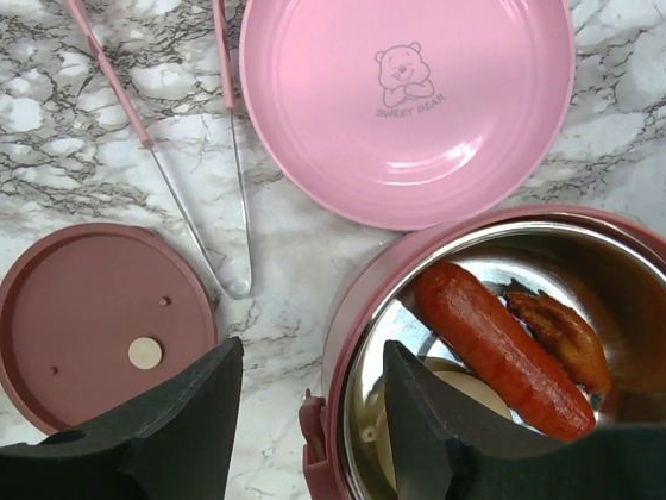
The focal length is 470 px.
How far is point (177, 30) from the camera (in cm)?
29.4
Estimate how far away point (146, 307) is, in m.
0.298
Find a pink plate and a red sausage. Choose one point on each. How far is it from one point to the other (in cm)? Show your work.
Pink plate: pixel (407, 112), depth ≈ 29.9 cm
Red sausage: pixel (465, 314), depth ≈ 18.0 cm
Gap in the image plane ≈ 12.4 cm
Depth gap = 29.9 − 18.0 = 11.9 cm
Distance = √(gap in the image plane² + depth gap²) = √(12.4² + 11.9²) = 17.2 cm
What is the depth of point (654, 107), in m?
0.309
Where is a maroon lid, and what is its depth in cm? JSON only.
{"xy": [104, 314], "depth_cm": 30.0}
